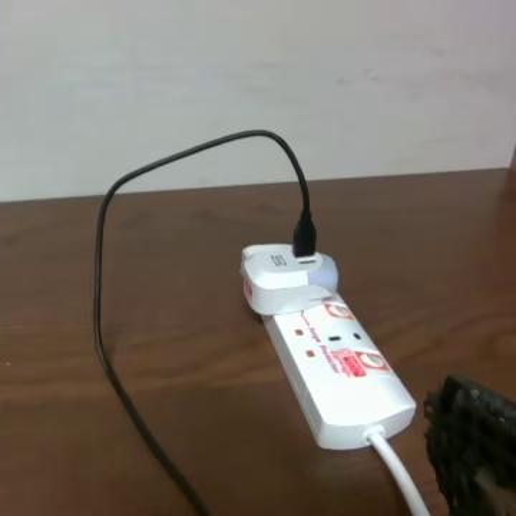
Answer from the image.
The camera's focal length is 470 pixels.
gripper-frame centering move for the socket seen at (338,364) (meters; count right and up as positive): (0.094, -0.117)
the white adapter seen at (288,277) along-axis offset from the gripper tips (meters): 0.235
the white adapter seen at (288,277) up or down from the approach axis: down
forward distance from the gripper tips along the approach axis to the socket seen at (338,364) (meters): 0.173
